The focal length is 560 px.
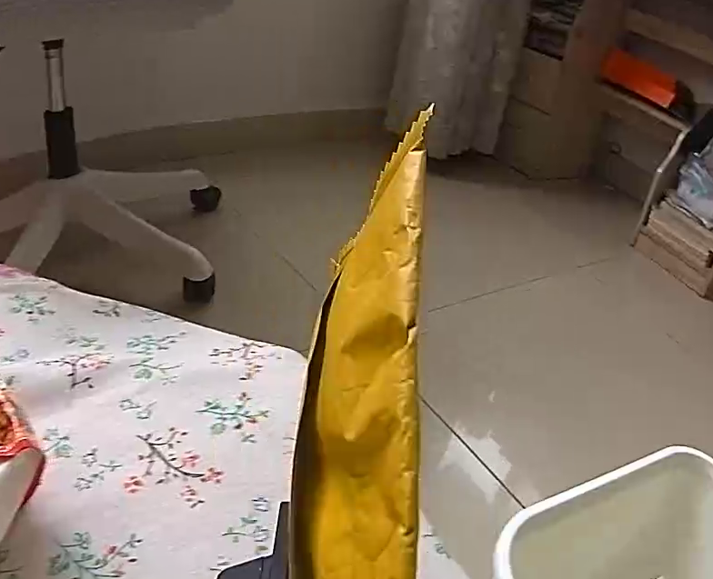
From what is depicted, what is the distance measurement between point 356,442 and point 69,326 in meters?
0.407

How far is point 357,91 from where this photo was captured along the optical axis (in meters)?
1.525

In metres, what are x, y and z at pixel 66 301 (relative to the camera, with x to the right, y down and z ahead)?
(-0.242, 0.003, 0.428)

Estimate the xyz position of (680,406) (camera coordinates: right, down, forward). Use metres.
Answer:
(0.558, 0.176, 0.830)

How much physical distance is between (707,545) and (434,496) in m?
0.339

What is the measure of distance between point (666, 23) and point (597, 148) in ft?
1.694

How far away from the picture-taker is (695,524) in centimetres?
35.1

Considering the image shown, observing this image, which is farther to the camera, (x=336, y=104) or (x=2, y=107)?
(x=336, y=104)

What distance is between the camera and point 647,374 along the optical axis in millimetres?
888

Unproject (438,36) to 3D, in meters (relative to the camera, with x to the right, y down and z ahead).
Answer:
(0.205, -0.623, 1.267)

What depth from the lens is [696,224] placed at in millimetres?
1178

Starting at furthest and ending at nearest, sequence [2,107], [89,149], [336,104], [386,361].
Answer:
[336,104] > [89,149] > [2,107] > [386,361]

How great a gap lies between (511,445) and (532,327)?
0.295m

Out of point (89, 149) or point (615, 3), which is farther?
point (615, 3)

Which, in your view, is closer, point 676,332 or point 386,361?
point 386,361

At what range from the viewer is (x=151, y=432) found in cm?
30.6

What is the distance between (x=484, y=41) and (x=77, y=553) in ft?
4.599

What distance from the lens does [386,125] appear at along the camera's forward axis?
149.5 cm

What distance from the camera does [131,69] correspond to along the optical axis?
1147mm

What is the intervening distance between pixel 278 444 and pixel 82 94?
1.116 m

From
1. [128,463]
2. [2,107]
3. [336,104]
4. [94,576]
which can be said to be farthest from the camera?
[336,104]

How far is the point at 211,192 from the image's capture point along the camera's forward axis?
109.1 cm

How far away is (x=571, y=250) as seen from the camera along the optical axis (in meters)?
1.225
